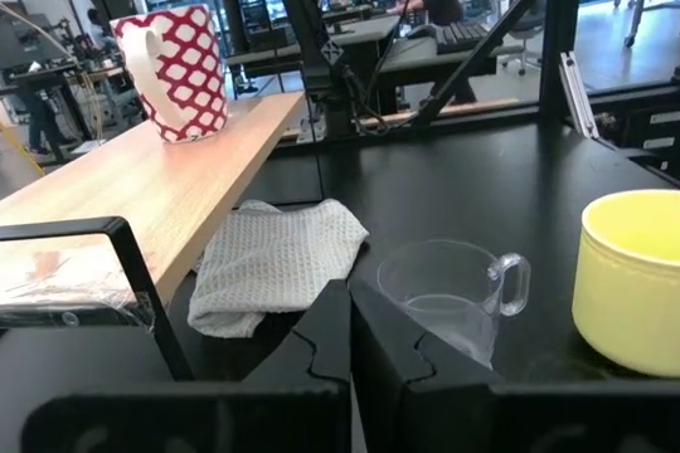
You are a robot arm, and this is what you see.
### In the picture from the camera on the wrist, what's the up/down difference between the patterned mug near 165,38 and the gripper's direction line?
3.5 inches up

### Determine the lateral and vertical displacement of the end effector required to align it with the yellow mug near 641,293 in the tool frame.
6.6 inches right and 2.0 inches down

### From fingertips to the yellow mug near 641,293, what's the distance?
7.8 inches

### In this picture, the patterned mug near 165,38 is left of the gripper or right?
Left

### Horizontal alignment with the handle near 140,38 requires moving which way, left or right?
Left

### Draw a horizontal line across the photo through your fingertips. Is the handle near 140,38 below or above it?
Above

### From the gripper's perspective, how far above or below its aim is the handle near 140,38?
3.5 inches up

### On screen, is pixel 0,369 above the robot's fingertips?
No

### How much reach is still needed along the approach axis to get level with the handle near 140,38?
9.5 inches

